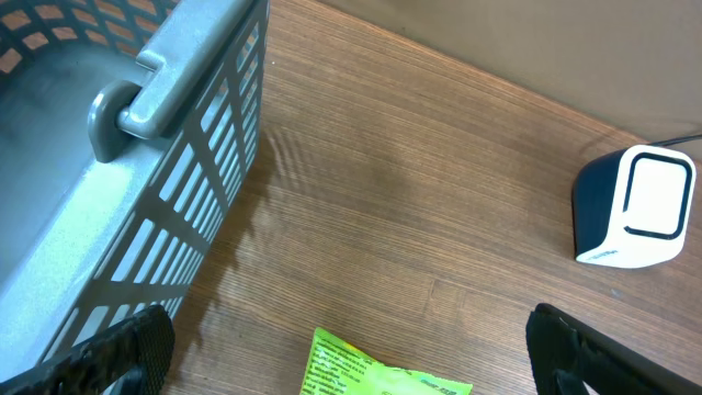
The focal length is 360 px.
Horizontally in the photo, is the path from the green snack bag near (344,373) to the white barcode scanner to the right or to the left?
right
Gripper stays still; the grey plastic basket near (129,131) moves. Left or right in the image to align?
right
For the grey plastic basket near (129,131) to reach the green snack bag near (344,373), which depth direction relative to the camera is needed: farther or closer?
farther
